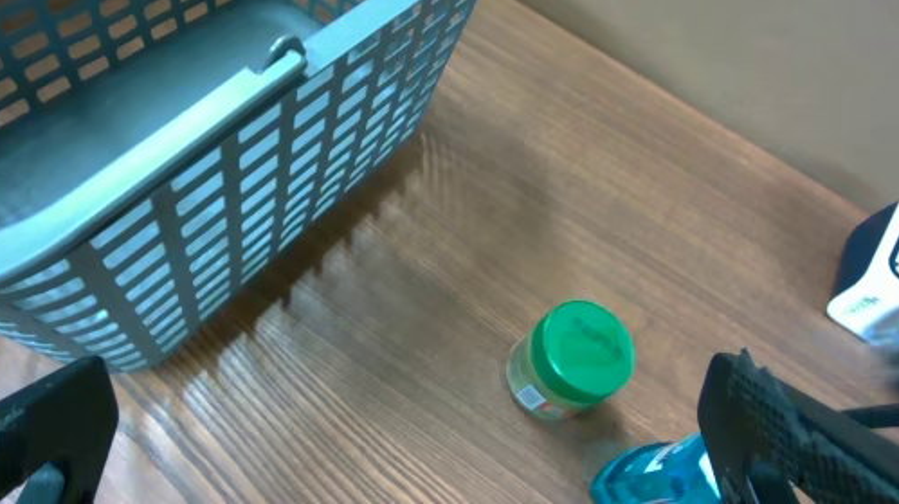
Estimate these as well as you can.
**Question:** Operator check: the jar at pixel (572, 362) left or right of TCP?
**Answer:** right

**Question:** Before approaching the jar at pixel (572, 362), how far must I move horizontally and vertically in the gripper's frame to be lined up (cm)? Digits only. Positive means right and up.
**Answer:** (10.7, -20.5)

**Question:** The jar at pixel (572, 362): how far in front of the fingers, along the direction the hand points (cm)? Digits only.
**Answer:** 22.2

